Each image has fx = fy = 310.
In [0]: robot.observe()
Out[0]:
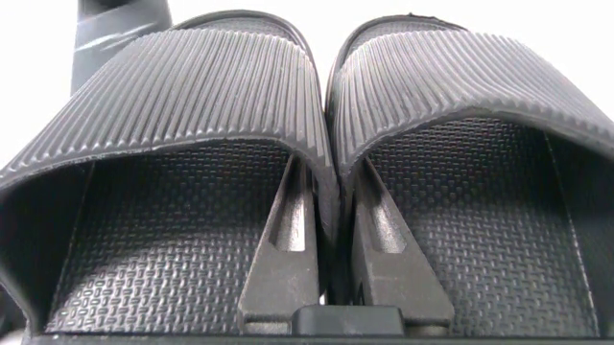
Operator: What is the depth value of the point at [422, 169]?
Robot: Roughly 4.9 inches.
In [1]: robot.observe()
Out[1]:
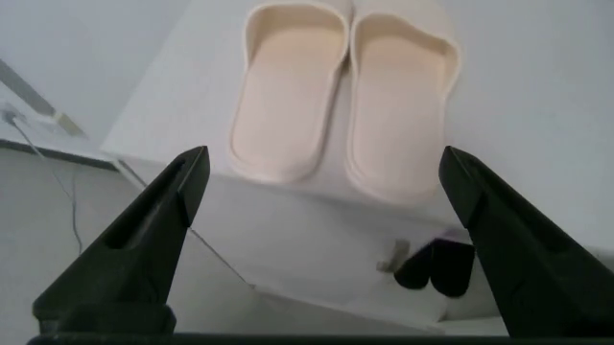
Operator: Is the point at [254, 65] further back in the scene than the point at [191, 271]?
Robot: No.
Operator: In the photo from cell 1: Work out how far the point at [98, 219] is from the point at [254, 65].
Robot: Roughly 39.7 inches.
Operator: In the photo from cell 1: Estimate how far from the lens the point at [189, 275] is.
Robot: Roughly 37.3 inches.
